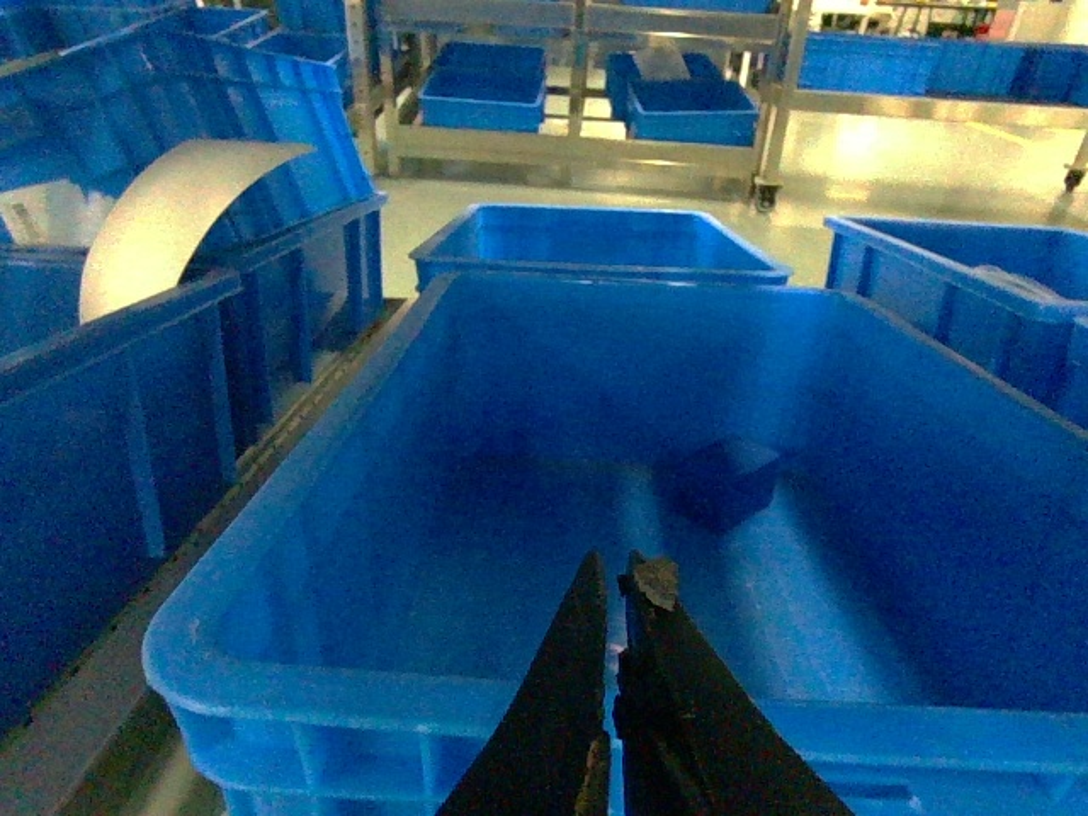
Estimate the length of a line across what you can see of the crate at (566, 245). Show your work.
Physical size ≈ 32.9 cm
Edge pixels: (418, 247), (746, 243)
Apparent size = √((746 − 418)² + (247 − 243)²) = 328 px
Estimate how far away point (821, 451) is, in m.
0.54
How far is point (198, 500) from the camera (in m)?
0.47
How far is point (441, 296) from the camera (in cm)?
46.5
